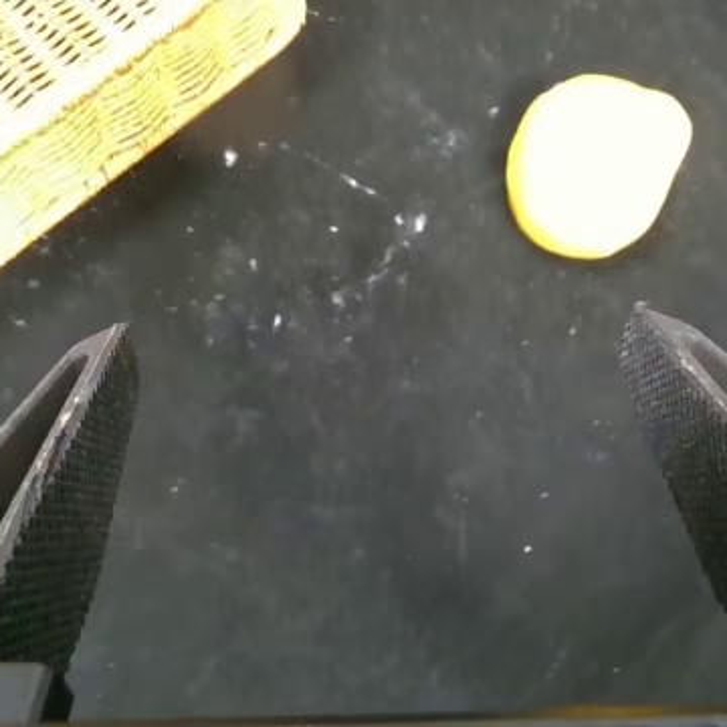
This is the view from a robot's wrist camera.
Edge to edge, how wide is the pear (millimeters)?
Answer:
About 66 mm.
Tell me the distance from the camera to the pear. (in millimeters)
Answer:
About 258 mm.
